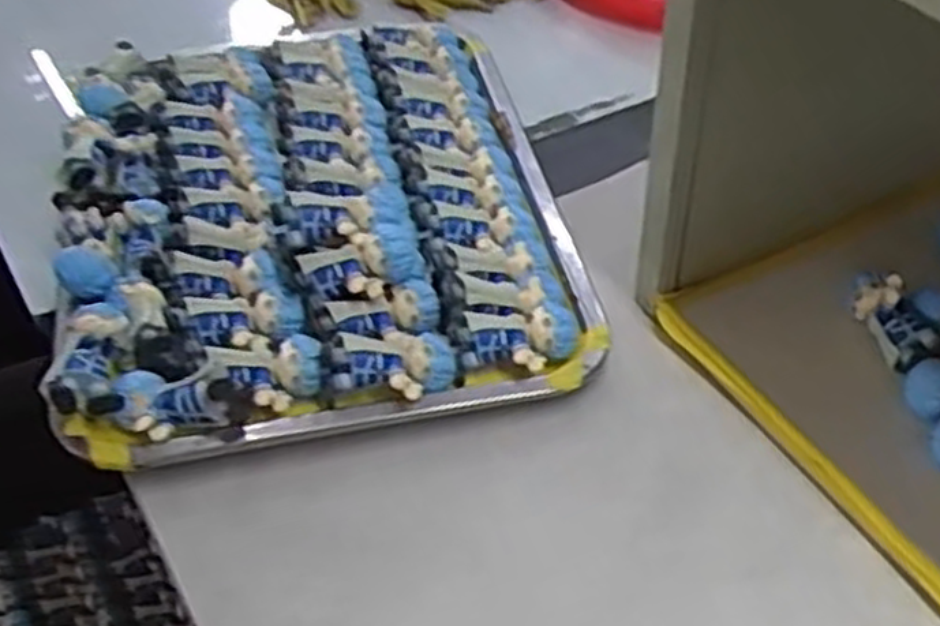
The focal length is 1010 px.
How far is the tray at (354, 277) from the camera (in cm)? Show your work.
Opposite edges: (55, 323), (608, 323)
Physical size: about 30.4 cm
Apparent size = 608 - 55 = 553 px
Depth = focal length * physical size / apparent size = 1010 * 30.4 / 553 = 55.5 cm
